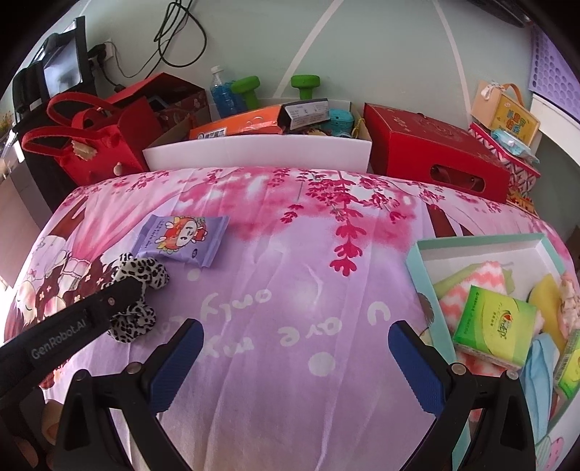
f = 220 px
### Tell me which of the spot at [336, 157] and the spot at [211, 228] sits nearer to the lens.
the spot at [211, 228]

### Am I right that the spot at [286, 243] is closer to the camera than the spot at [183, 151], or not?
yep

### How much greater is the camera distance to the spot at [462, 184] than to the box seen at [482, 243] in mm?
around 154 mm

### Distance of the spot at [261, 221] from camera < 400 mm?
yep

### Range to the spot at [433, 240] in mm?
around 176 mm

### what is distance between the spot at [336, 157] and the spot at [462, 184]
Answer in mm.
around 276 mm

